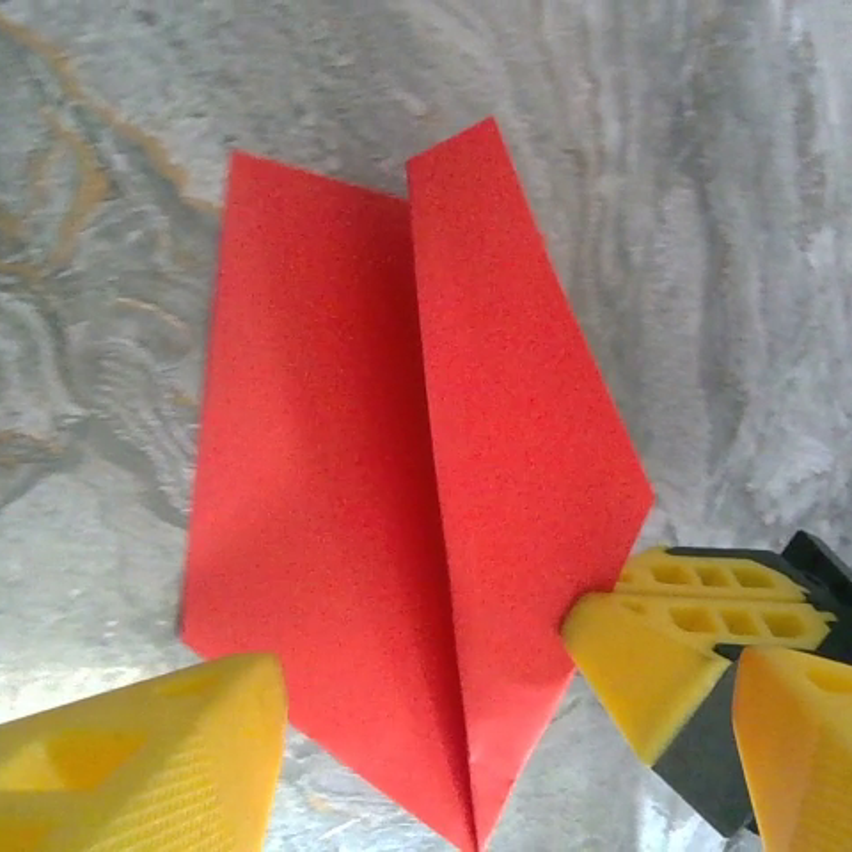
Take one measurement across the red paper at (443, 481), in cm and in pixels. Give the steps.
Physical span ~ 10.3 cm
Opposite edges: (199, 456), (648, 503)
Span in the image = sqrt((648 - 199)**2 + (503 - 456)**2) = 451 px
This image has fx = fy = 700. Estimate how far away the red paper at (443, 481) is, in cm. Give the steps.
Depth = focal length * physical span / span in the image = 700 * 10.3 / 451 = 16.0 cm
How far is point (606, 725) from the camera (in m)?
0.346
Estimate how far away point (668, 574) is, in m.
0.194
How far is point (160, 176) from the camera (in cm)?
11.9
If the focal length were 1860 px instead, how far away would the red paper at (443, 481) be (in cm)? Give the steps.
Depth = focal length * physical span / span in the image = 1860 * 10.3 / 451 = 42.5 cm
